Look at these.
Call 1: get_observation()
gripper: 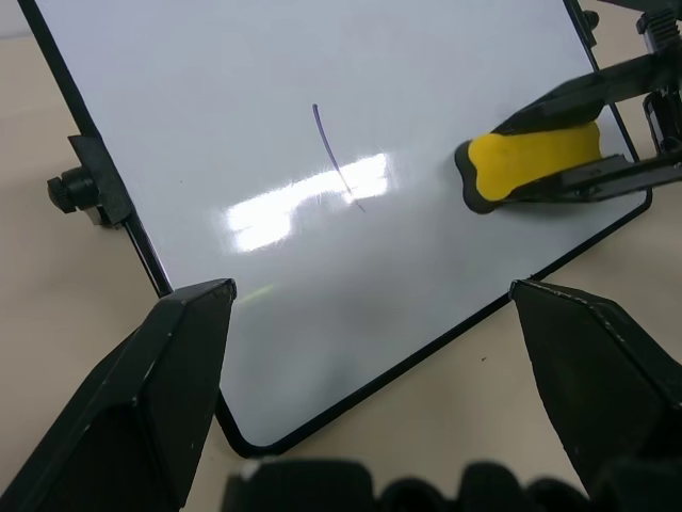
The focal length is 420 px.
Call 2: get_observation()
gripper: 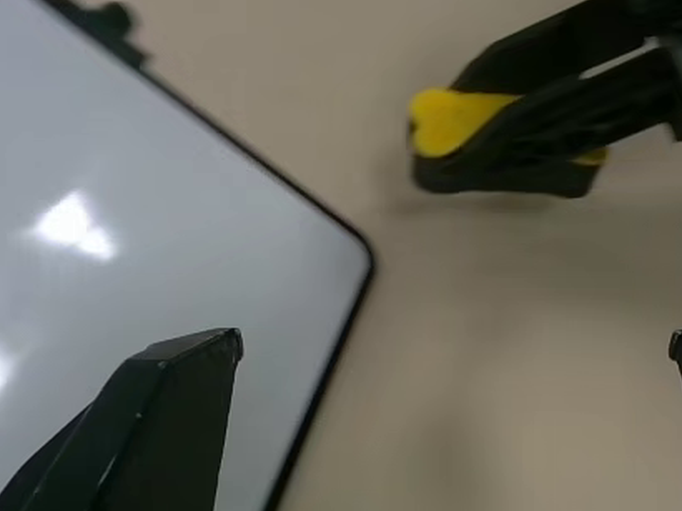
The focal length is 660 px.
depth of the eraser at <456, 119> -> ~22.6 centimeters.
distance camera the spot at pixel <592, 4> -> ~21.4 centimeters.
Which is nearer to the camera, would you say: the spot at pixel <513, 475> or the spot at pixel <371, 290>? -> The spot at pixel <513, 475>.
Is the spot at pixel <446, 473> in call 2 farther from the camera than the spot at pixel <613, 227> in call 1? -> Nope.
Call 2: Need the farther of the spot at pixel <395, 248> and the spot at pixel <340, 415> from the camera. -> The spot at pixel <395, 248>.
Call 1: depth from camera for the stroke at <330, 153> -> ~17.8 centimeters.
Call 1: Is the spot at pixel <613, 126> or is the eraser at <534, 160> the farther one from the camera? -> The spot at pixel <613, 126>.
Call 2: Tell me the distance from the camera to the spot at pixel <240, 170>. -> ~23.0 centimeters.
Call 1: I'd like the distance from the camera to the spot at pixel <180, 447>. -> ~7.0 centimeters.
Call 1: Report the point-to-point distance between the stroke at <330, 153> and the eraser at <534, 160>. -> ~9.4 centimeters.
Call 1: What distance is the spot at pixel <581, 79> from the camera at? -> ~18.0 centimeters.
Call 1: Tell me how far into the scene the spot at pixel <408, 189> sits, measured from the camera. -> ~19.1 centimeters.
